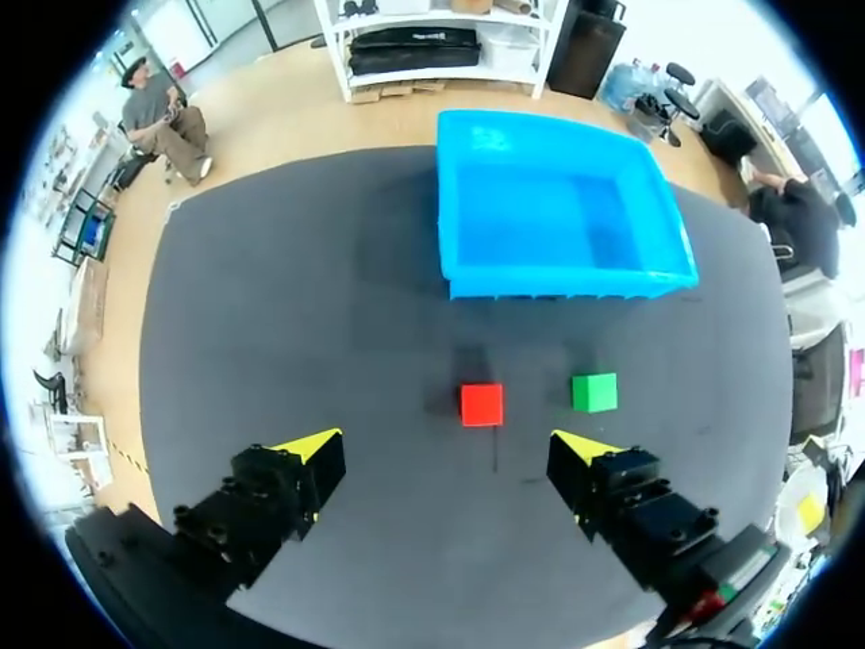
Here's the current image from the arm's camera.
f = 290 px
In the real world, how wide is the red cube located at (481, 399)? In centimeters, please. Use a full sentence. The real width of the red cube located at (481, 399) is roughly 3.1 cm.
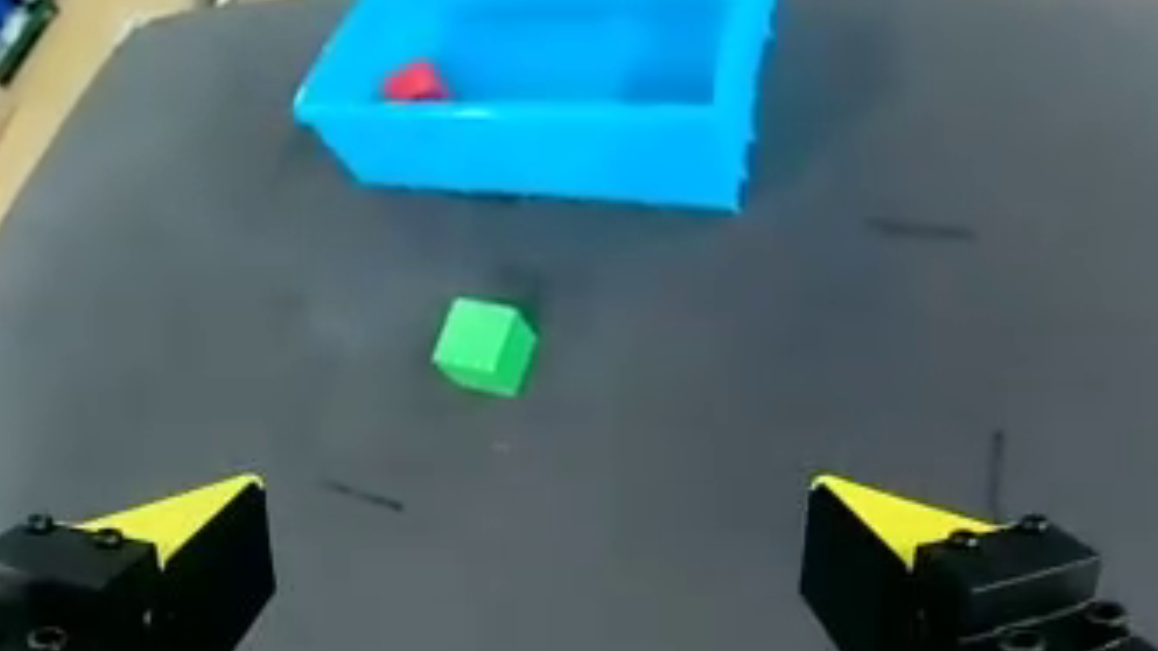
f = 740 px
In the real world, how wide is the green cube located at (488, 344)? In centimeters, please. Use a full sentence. The real width of the green cube located at (488, 344) is roughly 4.0 cm.
